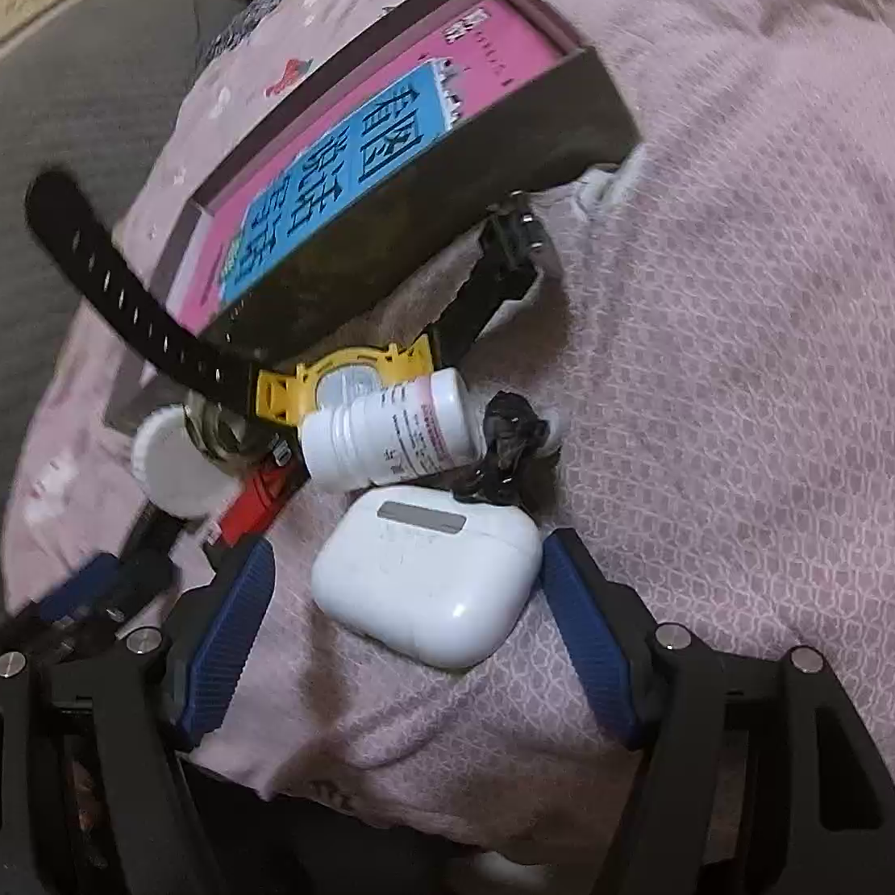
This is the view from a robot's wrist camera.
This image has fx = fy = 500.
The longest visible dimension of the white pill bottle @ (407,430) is 4.8 cm.
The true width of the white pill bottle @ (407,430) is 2.5 cm.
